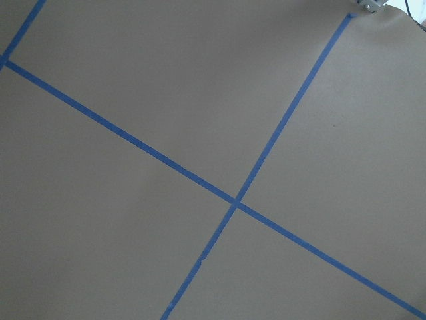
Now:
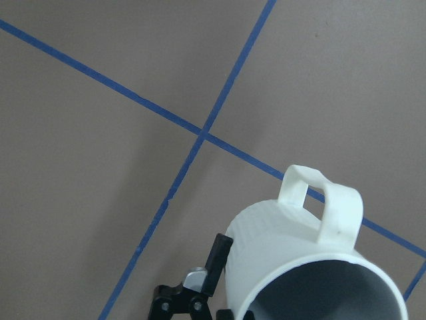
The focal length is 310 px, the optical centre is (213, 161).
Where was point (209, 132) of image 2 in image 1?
[241, 201]
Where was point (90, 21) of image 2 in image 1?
[147, 104]
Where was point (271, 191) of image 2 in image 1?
[292, 256]
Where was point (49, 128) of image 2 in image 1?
[102, 192]
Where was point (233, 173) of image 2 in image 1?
[260, 238]
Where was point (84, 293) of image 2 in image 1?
out of view
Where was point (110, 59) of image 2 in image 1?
[161, 136]
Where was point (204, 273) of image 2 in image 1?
out of view
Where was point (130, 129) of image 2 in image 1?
[173, 196]
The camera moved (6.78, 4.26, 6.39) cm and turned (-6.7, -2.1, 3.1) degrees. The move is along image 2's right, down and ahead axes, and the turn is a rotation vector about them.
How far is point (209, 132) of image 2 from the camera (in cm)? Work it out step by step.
In image 1: (241, 201)
Lens distortion: small
Corrected for the turn = (241, 201) rotated by (6.7, 2.1, -3.1) degrees = (253, 163)
Shift in x = 253 - 209 = 44 px
Pixels from centre = 253 - 213 = 40 px
Depth = (focal length × move right - pixels from centre × move ahead) / shift = (310 × 6.78 - 40 × 6.39) / 44 = (2101.8 - 255.6) / 44 = 1846.2 / 44 = 42.0 cm
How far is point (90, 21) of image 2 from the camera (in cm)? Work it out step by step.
In image 1: (147, 104)
Lens distortion: small
Corrected for the turn = (147, 104) rotated by (6.7, 2.1, -3.1) degrees = (153, 70)
Shift in x = 153 - 90 = 63 px
Pixels from centre = 153 - 213 = -60 px
Depth = (focal length × move right - pixels from centre × move ahead) / shift = (310 × 6.78 - (-60) × 6.39) / 63 = (2101.8 - (-383.4)) / 63 = 2485.2 / 63 = 39.4 cm
